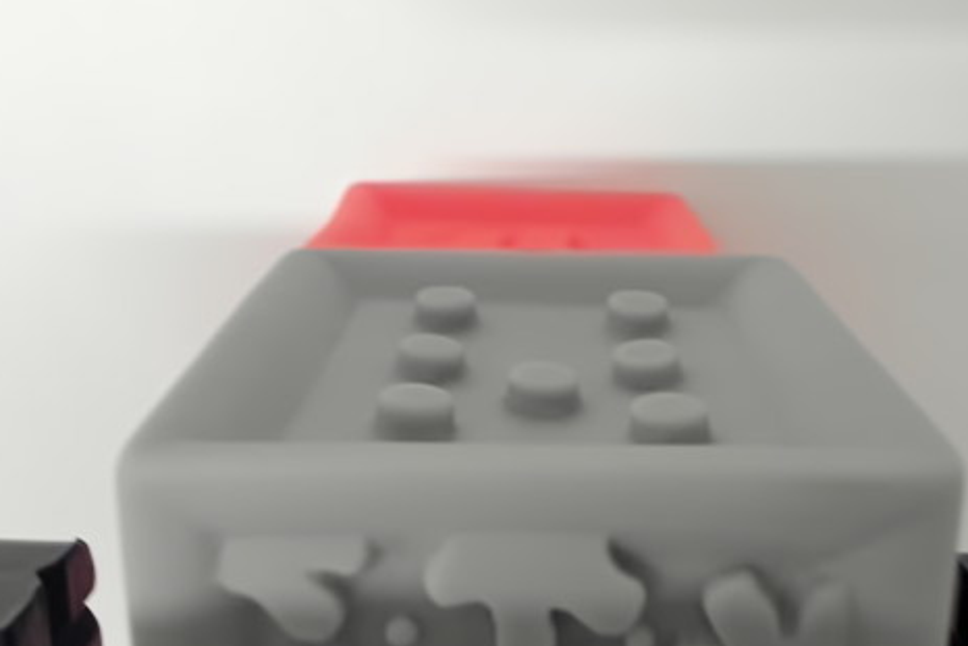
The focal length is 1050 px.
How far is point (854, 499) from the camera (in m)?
0.068
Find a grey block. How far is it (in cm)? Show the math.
Pixel: (551, 522)
Edge pixels: (123, 522), (956, 522)
Size in pixels = 956 − 123 = 833 px
Physical size ≈ 5.4 cm
Distance = focal length × physical size ÷ size in pixels = 1050 × 5.4 ÷ 833 = 6.8 cm
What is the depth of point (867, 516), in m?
0.069
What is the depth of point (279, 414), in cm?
7.9
